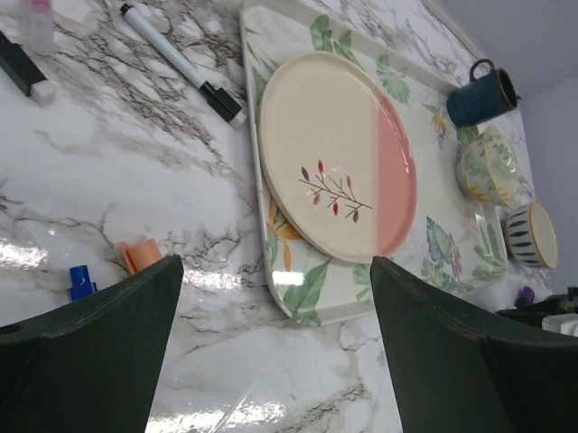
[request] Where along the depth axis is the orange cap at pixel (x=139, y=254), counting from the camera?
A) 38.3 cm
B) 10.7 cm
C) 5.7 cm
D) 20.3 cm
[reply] D
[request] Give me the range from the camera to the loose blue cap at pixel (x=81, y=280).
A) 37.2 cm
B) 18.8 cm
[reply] B
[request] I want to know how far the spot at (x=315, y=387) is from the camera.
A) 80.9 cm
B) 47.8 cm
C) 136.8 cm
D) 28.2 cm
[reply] D
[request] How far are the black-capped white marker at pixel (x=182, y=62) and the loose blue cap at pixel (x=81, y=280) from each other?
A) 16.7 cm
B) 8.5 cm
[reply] A
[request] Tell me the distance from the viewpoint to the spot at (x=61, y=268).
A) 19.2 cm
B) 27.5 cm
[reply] A
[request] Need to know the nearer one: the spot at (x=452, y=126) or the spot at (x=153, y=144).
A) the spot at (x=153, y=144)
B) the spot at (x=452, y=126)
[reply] A
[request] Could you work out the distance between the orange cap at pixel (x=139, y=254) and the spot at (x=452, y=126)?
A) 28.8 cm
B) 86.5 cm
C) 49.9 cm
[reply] C
